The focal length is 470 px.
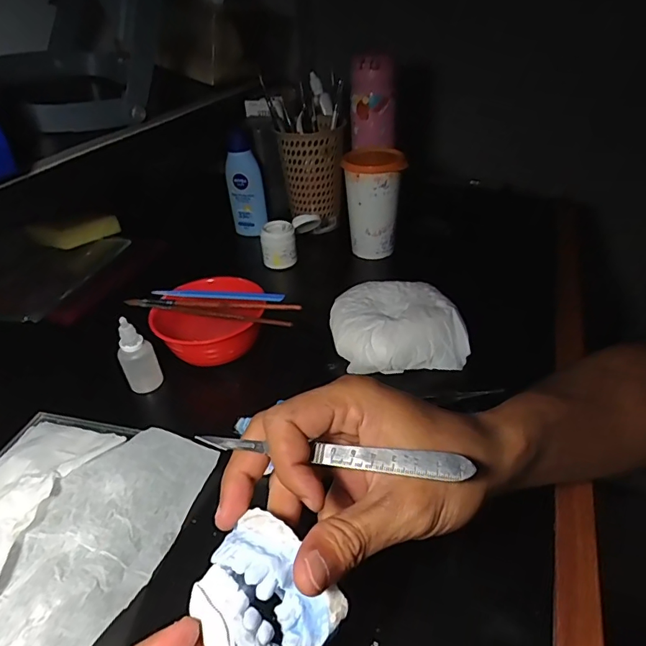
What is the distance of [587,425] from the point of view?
28.3 cm

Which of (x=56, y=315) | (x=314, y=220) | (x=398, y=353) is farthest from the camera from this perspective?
(x=314, y=220)

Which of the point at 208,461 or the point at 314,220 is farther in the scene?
the point at 314,220

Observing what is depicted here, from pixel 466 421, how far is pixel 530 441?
0.039 metres

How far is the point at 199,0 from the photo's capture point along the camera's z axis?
652 millimetres

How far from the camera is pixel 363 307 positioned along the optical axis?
1.522ft

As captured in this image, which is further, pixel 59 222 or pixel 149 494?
pixel 59 222

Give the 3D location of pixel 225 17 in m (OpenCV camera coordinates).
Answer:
(-0.136, -0.424, 0.653)

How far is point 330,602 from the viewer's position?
0.663 feet

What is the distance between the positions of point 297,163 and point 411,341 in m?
0.323

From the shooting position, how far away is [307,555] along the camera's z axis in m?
0.187

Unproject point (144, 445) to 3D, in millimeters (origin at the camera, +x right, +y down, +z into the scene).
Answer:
(-135, 93, 355)

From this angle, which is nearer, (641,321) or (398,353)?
(398,353)

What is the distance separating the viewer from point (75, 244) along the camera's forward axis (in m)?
0.676

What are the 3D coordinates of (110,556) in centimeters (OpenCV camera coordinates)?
(-13.6, 14.9, 30.0)

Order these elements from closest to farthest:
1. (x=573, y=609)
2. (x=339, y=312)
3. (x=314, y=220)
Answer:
1. (x=573, y=609)
2. (x=339, y=312)
3. (x=314, y=220)

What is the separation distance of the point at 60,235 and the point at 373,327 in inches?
19.33

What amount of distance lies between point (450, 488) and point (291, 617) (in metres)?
0.087

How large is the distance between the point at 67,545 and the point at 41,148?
0.408m

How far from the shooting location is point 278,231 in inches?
22.87

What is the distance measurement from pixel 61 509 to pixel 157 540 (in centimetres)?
7.2

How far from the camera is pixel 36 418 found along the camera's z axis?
1.331 ft

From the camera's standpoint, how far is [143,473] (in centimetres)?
34.0
